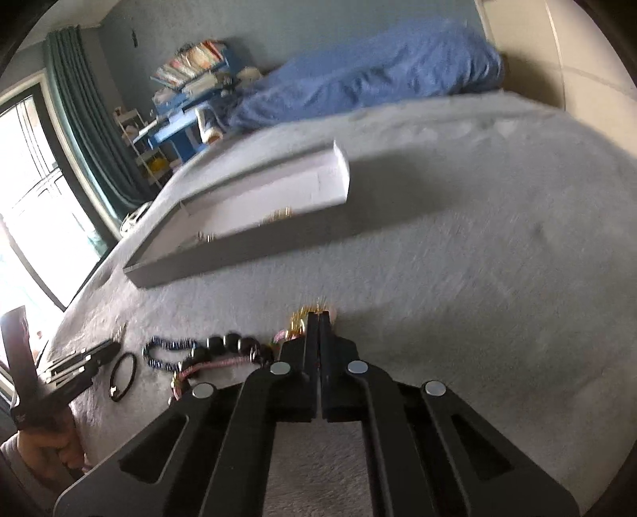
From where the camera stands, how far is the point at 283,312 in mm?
167

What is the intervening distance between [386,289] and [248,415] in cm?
11.9

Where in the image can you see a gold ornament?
(301, 316)

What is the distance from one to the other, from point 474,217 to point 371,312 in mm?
123

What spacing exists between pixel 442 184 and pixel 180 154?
207.2cm

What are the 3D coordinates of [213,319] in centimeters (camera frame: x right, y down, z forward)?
(-8.3, 4.7, 18.4)

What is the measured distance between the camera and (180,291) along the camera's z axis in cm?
23.0

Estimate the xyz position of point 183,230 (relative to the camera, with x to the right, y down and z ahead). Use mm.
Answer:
(-215, -50, 358)

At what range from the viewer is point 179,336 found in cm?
18.1

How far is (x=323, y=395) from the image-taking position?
0.069 m

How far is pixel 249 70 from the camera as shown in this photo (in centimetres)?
129.8

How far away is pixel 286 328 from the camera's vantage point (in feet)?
0.512

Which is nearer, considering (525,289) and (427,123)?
(525,289)

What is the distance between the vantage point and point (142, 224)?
0.478 m

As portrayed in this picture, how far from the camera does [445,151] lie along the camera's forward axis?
0.283 m

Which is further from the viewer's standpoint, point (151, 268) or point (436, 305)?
point (151, 268)

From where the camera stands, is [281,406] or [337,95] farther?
[337,95]

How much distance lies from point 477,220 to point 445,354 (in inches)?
4.80

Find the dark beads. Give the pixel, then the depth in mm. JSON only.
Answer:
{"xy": [235, 344], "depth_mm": 147}
